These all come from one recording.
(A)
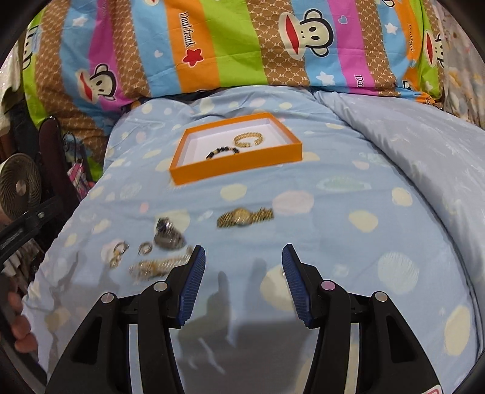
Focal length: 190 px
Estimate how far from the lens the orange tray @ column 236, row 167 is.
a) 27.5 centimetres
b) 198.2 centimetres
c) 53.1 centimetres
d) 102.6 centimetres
a
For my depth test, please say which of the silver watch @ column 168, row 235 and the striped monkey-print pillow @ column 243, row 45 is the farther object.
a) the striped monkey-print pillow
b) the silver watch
a
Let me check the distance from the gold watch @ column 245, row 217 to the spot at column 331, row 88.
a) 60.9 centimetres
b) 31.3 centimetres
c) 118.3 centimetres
a
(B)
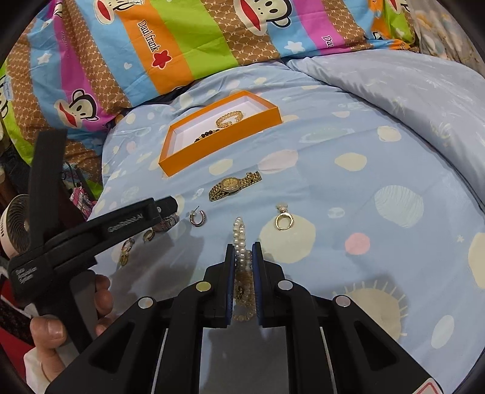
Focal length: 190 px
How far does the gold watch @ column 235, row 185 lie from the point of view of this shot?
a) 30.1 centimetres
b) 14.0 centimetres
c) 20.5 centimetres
c
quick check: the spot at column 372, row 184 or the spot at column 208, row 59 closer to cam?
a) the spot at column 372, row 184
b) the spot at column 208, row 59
a
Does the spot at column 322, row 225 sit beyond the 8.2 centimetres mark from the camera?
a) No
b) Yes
b
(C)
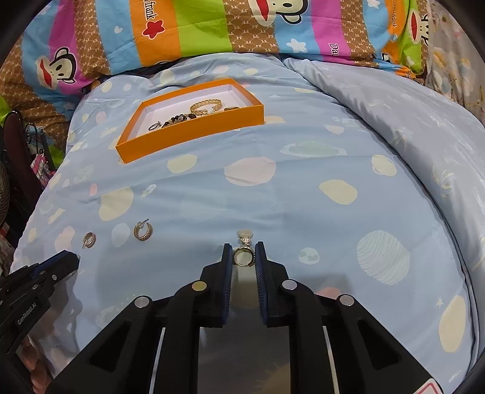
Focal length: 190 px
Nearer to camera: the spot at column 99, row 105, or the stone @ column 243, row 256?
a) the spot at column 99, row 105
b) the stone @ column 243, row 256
b
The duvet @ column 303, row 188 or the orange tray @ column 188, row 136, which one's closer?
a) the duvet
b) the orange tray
a
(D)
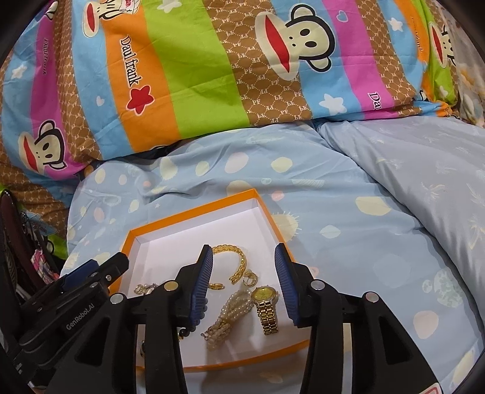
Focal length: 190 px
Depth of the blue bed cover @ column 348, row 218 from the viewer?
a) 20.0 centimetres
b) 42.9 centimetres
a
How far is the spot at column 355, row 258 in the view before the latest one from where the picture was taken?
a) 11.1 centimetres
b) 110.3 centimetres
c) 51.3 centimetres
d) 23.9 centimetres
a
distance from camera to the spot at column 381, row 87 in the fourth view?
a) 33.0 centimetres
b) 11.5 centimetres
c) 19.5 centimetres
a
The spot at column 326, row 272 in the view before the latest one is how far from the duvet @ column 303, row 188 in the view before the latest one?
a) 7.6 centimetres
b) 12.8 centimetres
a
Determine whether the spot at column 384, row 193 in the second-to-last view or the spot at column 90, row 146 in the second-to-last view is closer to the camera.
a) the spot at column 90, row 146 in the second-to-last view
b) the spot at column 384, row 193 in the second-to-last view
b
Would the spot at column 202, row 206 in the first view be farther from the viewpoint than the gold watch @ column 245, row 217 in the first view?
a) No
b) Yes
b
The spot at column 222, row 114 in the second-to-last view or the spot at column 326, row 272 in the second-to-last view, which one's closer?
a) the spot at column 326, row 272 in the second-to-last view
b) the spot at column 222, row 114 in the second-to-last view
a
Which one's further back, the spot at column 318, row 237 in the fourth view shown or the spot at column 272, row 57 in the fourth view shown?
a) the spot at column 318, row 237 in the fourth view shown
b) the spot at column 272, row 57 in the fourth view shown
b
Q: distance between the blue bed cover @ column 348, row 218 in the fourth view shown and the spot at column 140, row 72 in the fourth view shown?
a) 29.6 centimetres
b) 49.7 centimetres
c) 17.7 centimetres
b
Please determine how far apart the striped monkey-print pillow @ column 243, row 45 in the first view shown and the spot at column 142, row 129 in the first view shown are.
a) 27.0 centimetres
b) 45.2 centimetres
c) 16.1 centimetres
b
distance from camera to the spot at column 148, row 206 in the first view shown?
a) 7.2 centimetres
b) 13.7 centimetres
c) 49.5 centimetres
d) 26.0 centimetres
d
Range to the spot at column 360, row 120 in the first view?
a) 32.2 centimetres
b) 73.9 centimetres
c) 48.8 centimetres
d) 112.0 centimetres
a
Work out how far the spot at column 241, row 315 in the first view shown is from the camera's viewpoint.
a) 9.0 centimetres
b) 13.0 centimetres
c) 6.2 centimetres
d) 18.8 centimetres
b
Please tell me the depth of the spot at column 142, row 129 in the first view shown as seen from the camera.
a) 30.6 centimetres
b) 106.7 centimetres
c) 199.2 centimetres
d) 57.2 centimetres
d
